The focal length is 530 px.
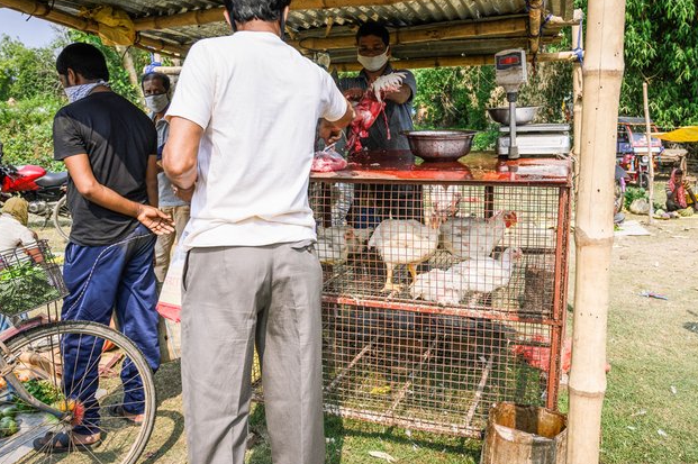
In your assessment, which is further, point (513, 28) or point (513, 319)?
point (513, 28)

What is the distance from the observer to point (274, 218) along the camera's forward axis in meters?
2.19

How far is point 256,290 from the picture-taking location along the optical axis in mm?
2178

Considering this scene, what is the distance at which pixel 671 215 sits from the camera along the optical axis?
11222 millimetres

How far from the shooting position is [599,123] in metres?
2.01

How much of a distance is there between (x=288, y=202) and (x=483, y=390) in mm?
2271

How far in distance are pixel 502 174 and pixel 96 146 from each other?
234 cm

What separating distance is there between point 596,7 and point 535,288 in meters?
2.01

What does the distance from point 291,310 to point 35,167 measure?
1086 centimetres

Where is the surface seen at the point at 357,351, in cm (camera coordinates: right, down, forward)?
(8, 93, 419)

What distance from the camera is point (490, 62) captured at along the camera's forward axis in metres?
5.77

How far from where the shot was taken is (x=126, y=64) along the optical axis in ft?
33.2

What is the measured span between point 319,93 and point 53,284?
2052 mm

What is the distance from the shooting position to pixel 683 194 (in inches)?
468

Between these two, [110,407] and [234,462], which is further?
[110,407]

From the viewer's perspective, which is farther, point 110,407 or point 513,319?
point 110,407

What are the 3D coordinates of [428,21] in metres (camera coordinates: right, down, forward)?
(0.76, -1.99, 4.97)

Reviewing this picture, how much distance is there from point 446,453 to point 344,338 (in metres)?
1.09

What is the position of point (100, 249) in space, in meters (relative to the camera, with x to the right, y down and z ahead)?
(-1.47, 0.10, 3.30)

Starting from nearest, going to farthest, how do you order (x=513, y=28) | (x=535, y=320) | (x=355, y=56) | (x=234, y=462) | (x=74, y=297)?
(x=234, y=462)
(x=535, y=320)
(x=74, y=297)
(x=513, y=28)
(x=355, y=56)

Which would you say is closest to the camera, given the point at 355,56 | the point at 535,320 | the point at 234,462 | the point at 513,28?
the point at 234,462

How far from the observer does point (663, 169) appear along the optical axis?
52.0 ft

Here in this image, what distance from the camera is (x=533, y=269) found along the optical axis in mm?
3683
